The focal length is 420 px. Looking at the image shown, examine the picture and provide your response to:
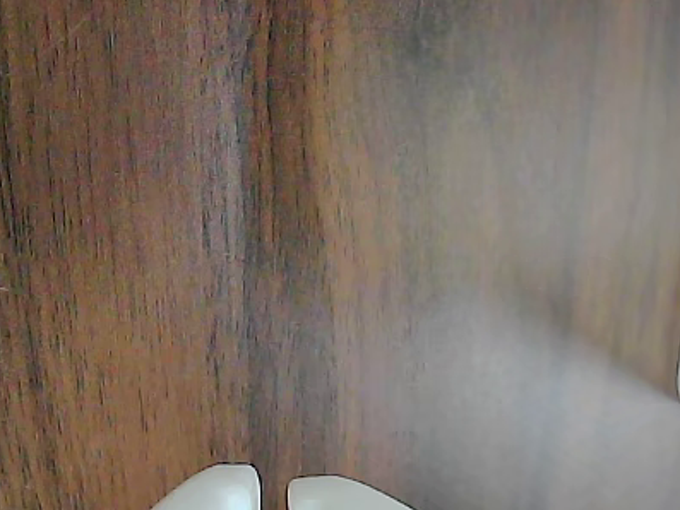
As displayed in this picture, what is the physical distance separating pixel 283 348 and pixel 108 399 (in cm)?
5.5

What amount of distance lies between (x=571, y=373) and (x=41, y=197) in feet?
0.704

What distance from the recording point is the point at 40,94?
0.119 metres

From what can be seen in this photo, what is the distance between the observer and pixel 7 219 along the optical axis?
0.122 meters

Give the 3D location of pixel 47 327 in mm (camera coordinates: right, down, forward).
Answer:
(-84, 21, 130)

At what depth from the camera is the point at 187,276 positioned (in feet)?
0.449

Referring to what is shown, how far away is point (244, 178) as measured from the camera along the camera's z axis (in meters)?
0.136

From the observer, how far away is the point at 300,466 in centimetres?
16.1

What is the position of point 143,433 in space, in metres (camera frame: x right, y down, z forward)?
(-0.064, 0.059, 0.143)

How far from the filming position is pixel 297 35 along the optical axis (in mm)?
133

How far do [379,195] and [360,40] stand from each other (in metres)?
0.050

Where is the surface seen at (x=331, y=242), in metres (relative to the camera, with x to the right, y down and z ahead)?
(-0.003, -0.004, 0.148)

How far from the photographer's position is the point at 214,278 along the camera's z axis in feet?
0.456

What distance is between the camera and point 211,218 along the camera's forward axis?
136 mm

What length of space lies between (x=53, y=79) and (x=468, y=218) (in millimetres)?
134

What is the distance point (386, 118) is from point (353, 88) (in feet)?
0.049

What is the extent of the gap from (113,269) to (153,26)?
0.227 ft

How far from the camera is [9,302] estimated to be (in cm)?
12.6
